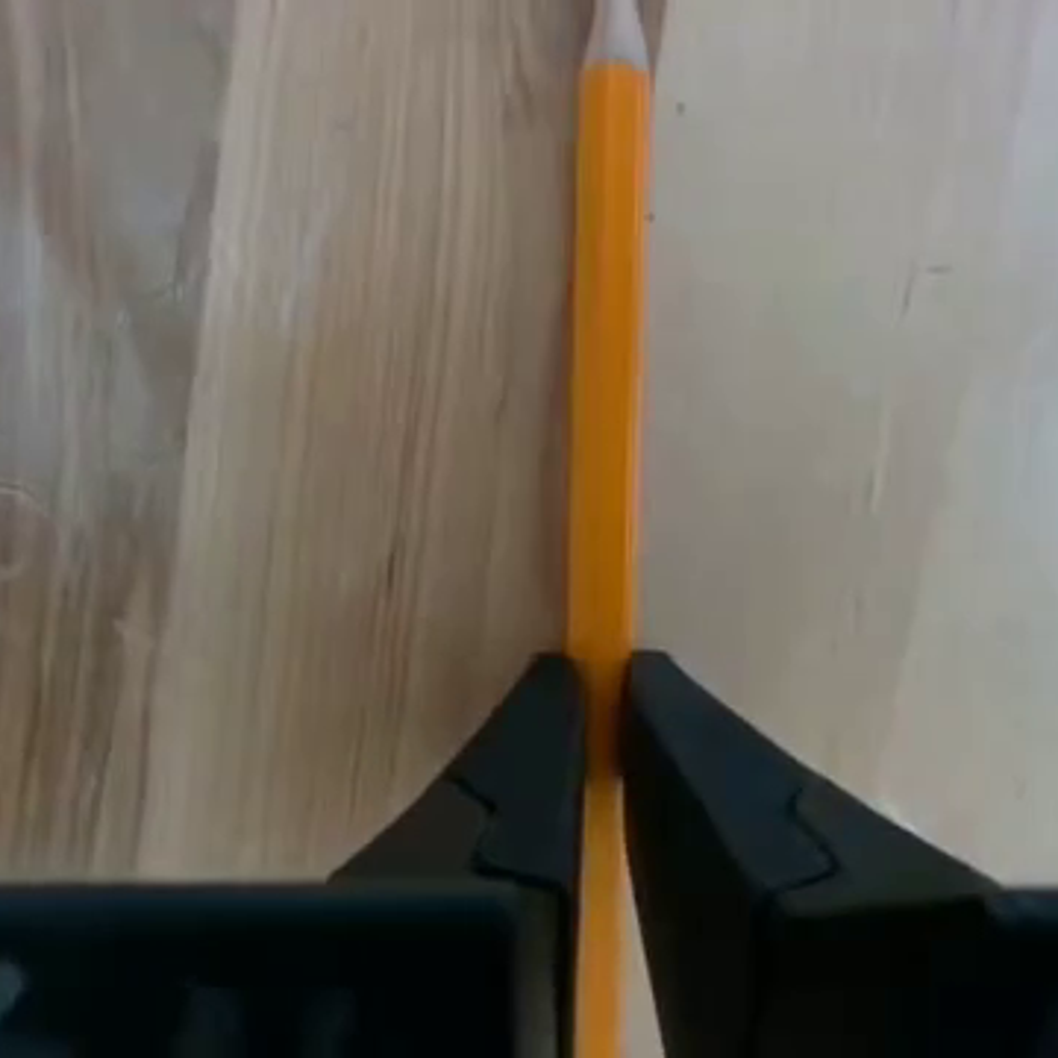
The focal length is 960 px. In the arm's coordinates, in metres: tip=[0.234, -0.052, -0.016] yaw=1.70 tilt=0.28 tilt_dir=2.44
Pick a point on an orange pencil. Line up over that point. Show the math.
Orange pencil: pixel (615, 83)
Spot straight below the gripper: (609, 705)
Gap right in the image ≈ -0.004 m
Gap up in the image ≈ 0.064 m
Image right, in the arm's axes = (cos(yaw), sin(yaw)) = (cos(1.70), sin(1.70)) = (-0.129, 0.992)
Image up, in the arm's axes = (-sin(yaw), cos(yaw)) = (-0.992, -0.129)
Move = gap right × image right + gap up × image up = -0.004 × (-0.129, 0.992) + 0.064 × (-0.992, -0.129) = (-0.063, -0.012) m
Target = tip + move = (0.234, -0.052) + (-0.063, -0.012) = (0.171, -0.064) m
Length of the move = √((-0.063)² + (-0.012)²) = 0.064 m
Lined up already (within 0.02 m)? 0.064 ≥ 0.02, so no
